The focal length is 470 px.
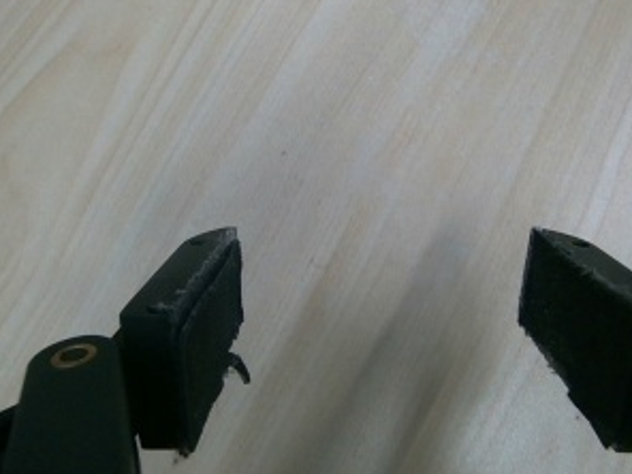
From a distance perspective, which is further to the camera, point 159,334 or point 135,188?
point 135,188

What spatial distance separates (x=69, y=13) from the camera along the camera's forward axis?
0.161 m

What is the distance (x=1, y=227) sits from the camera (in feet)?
0.489

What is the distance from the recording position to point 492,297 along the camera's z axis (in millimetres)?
132

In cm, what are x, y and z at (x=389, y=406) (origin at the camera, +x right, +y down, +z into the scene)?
(2.1, 4.7, 12.9)

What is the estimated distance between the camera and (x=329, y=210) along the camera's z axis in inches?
5.53

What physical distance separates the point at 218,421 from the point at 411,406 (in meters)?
0.054

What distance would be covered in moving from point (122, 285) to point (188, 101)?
0.061 meters

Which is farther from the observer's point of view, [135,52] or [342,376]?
[135,52]

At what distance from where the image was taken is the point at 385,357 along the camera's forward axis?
132mm

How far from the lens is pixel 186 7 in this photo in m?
0.158

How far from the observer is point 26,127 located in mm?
155

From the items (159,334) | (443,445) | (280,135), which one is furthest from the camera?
(280,135)

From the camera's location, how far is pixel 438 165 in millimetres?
140

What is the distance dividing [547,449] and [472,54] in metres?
0.120

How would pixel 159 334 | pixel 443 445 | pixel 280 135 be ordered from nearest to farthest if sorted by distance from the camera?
pixel 159 334
pixel 443 445
pixel 280 135

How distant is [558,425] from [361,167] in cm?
9.2

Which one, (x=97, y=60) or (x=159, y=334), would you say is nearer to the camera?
(x=159, y=334)

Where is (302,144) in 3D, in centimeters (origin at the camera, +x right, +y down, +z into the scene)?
(-0.4, -2.9, 14.5)

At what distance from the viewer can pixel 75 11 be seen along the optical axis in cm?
16.1

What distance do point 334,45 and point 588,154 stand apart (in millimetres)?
87

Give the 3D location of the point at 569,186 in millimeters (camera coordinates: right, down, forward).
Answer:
(76, -15, 135)
